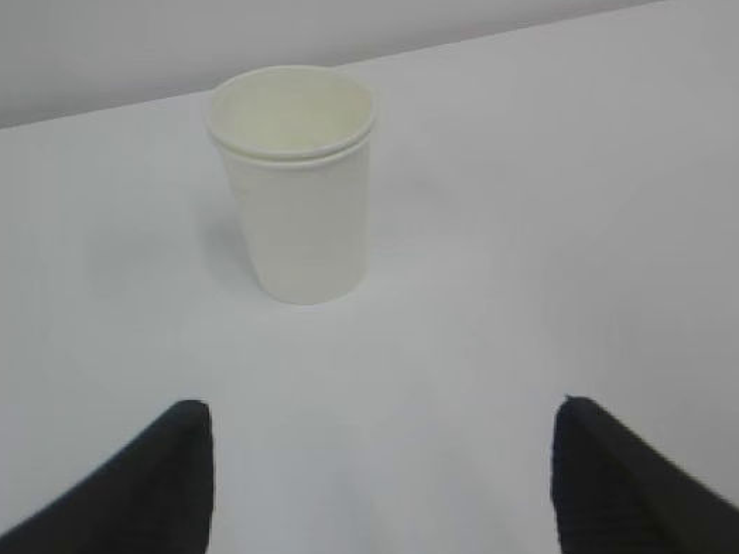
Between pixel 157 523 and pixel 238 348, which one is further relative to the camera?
pixel 238 348

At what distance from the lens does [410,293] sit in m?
0.326

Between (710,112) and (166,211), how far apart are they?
0.340 metres

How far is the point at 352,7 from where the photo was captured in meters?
0.510

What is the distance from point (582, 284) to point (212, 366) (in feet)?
0.565

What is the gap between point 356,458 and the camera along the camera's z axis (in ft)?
0.846

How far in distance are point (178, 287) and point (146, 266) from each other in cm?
2.6

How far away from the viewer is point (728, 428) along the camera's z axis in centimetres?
26.2

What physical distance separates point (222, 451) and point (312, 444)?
34mm

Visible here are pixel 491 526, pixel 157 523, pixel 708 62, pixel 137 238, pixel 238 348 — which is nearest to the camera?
pixel 157 523

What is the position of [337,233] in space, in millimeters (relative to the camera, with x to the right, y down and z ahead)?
(-14, -18, 295)

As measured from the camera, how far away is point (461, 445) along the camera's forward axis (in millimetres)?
260

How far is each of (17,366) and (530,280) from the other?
0.231 m

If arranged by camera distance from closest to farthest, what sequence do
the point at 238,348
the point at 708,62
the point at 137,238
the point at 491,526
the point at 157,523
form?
the point at 157,523 → the point at 491,526 → the point at 238,348 → the point at 137,238 → the point at 708,62

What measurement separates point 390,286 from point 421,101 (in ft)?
0.616

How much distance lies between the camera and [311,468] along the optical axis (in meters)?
0.255

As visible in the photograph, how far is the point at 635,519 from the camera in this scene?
8.7 centimetres

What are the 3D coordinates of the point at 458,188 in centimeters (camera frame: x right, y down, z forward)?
(5.0, -5.0, 38.9)

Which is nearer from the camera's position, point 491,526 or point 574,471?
point 574,471

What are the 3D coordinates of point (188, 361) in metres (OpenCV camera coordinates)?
(-0.077, 0.036, 0.298)

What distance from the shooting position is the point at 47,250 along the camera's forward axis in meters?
0.359

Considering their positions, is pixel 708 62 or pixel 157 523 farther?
pixel 708 62

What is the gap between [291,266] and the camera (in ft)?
0.995
